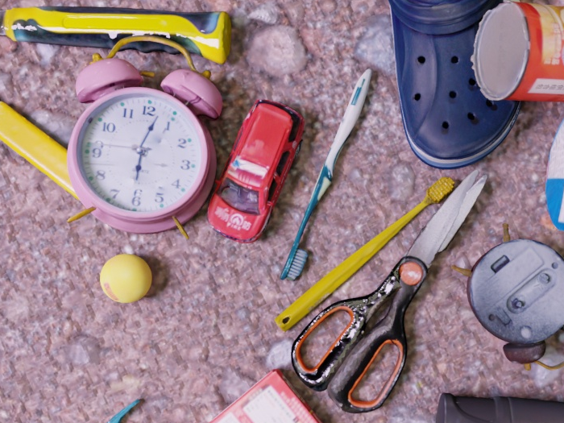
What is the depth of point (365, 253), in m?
0.61
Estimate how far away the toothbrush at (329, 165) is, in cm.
61.8
